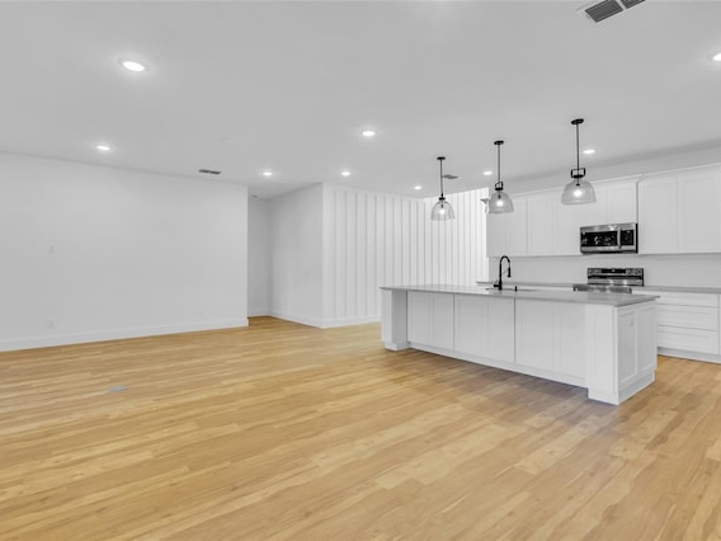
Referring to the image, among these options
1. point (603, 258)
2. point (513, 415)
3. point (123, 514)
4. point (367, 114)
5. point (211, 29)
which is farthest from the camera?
point (603, 258)

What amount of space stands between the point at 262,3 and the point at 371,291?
6368 mm

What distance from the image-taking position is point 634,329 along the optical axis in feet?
11.8

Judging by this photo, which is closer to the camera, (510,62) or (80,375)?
(510,62)

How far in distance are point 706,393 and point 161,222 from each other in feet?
26.2

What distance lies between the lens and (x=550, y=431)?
9.47 feet

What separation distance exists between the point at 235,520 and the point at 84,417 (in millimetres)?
2176

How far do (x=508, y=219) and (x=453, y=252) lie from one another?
2683 mm

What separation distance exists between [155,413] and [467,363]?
3.47 m

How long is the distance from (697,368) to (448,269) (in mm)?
5573

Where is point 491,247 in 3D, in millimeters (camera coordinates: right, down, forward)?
(2615, -468, 7489)

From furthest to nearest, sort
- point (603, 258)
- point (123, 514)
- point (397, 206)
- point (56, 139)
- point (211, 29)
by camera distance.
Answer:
point (397, 206), point (603, 258), point (56, 139), point (211, 29), point (123, 514)

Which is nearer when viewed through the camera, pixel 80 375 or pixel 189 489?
pixel 189 489

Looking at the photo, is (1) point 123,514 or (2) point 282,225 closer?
(1) point 123,514

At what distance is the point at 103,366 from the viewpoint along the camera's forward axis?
4.79m

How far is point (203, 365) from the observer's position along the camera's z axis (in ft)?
15.9

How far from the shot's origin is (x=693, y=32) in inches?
99.4

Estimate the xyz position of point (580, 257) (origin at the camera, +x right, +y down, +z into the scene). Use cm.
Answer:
(379, -23, 646)

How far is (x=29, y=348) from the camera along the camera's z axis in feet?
18.7

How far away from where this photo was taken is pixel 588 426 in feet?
9.74

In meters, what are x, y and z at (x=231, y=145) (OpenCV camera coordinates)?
(-1.74, -1.69, 5.12)

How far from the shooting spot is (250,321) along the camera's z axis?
27.5ft

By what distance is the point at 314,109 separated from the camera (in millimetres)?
3857
